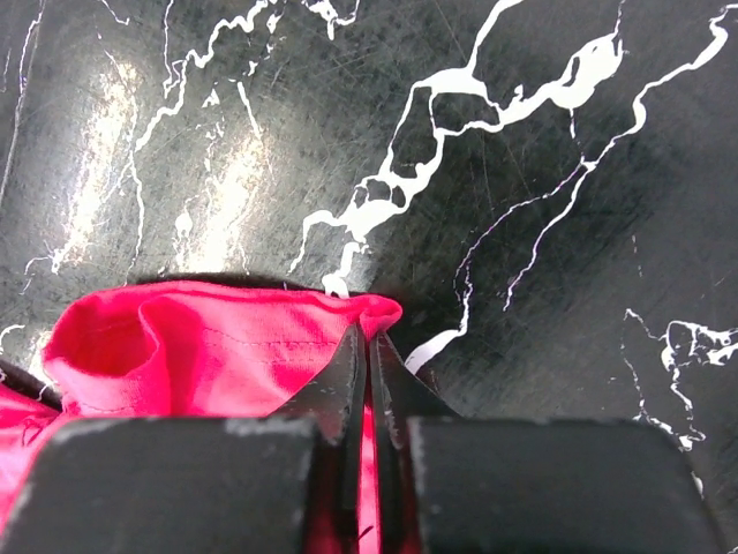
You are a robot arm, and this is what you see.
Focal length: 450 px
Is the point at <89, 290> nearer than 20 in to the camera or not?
Yes.
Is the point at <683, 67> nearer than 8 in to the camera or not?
Yes.
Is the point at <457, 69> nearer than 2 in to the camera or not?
No.
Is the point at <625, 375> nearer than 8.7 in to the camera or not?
Yes.
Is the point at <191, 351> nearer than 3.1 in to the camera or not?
No.
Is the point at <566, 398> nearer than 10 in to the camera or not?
Yes.
